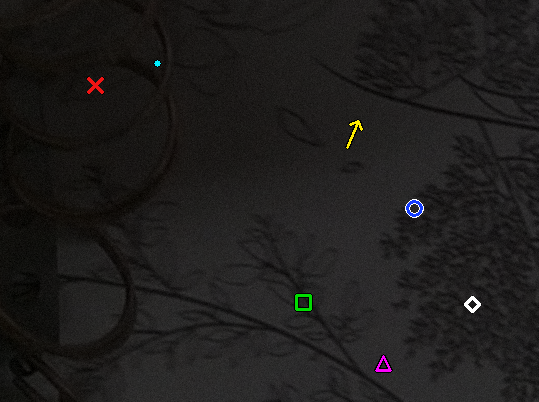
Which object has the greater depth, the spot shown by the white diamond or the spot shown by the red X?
Probably the spot shown by the white diamond.

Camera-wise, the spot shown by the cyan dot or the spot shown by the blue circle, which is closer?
The spot shown by the cyan dot, by the look of it.

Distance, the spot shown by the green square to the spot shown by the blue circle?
Around 0.025m.

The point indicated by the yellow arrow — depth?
0.126m, roughly.

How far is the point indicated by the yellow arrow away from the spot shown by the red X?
I get 0.042m.

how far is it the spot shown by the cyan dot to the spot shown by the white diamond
That's roughly 0.069m.

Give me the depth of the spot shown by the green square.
Close to 0.125m.

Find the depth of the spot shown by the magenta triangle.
About 0.133m.

